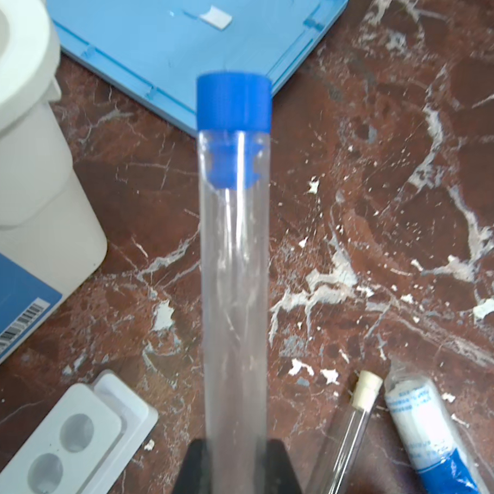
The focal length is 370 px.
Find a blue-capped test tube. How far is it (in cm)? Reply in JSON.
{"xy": [234, 95], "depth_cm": 6.9}
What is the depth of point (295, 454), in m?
0.237
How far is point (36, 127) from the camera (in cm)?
14.6
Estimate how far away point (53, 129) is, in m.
0.159
